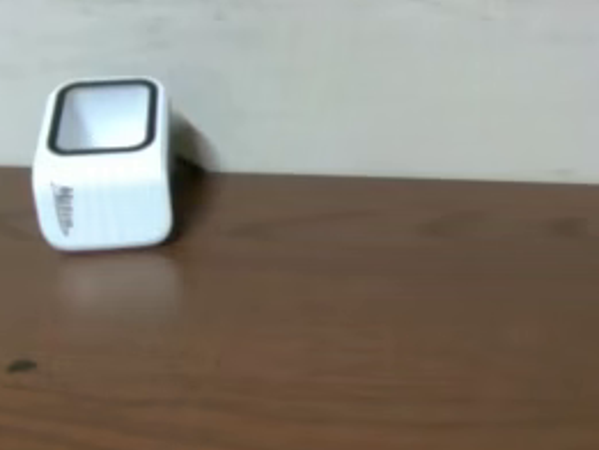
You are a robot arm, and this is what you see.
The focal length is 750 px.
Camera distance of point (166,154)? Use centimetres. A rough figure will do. Maybe 51 cm.
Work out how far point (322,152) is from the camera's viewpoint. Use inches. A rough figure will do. Estimated at 24 in.
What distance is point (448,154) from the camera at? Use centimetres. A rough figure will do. 60 cm.
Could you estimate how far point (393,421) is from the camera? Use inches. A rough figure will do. About 14 in.
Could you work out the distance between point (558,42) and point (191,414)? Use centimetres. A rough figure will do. Straight line: 38 cm.
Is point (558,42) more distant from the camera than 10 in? Yes
